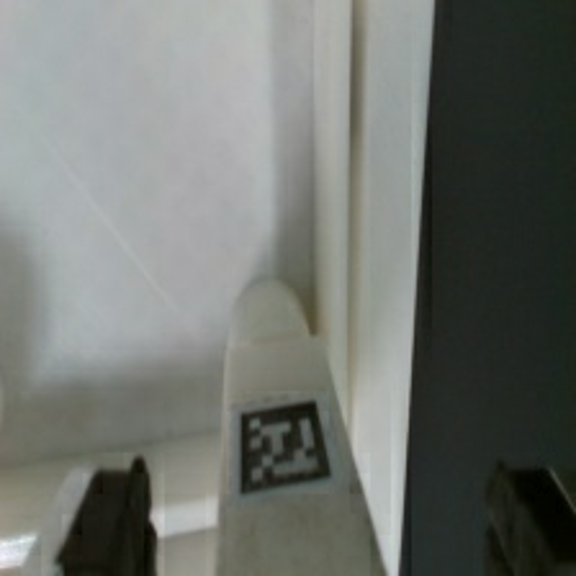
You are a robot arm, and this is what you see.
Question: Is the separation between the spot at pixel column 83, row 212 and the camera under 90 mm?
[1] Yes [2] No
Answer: [2] No

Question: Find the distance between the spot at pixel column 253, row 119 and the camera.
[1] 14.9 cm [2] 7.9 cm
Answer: [1] 14.9 cm

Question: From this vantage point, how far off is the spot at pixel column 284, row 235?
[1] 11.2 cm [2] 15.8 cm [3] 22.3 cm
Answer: [2] 15.8 cm

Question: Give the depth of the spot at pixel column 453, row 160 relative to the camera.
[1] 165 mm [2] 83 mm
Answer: [1] 165 mm

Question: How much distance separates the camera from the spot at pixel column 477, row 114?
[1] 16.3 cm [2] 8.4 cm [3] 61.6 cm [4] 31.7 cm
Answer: [1] 16.3 cm

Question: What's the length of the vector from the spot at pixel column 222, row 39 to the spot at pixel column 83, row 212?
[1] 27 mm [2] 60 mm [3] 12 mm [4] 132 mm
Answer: [2] 60 mm

